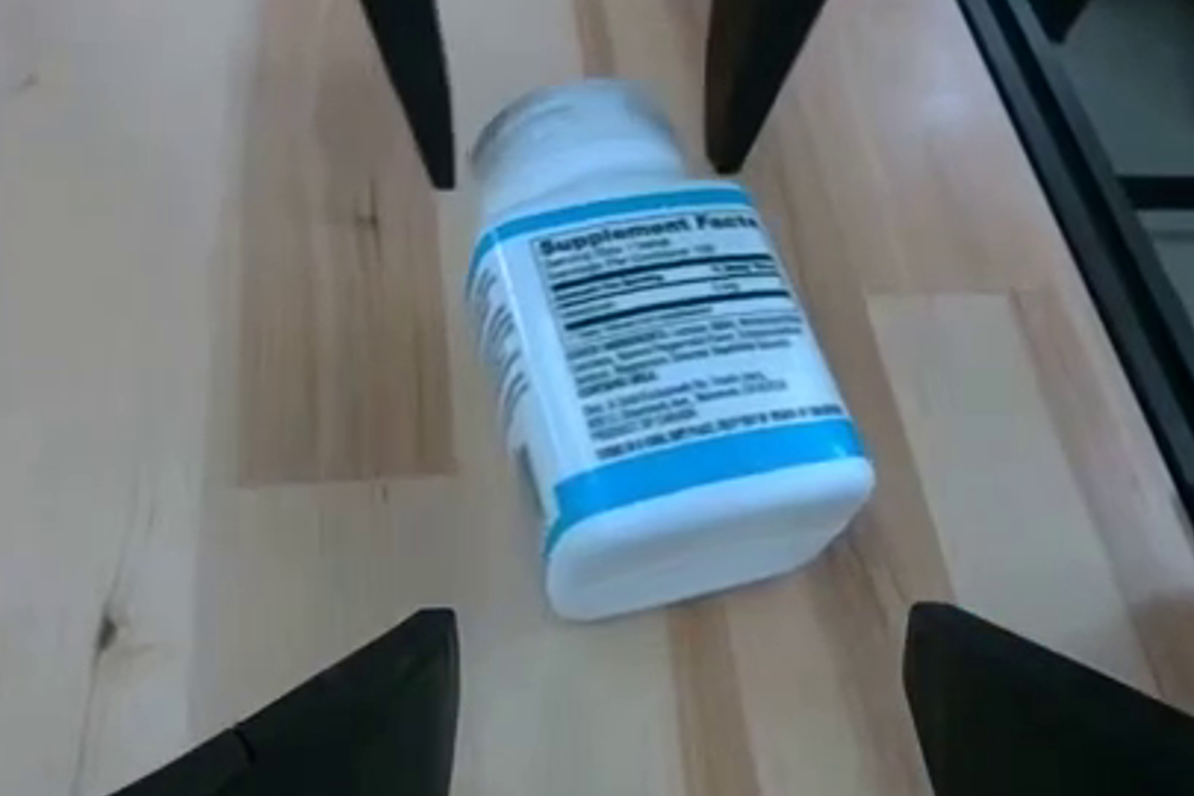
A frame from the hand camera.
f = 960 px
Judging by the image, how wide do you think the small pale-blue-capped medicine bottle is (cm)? 4.8 centimetres
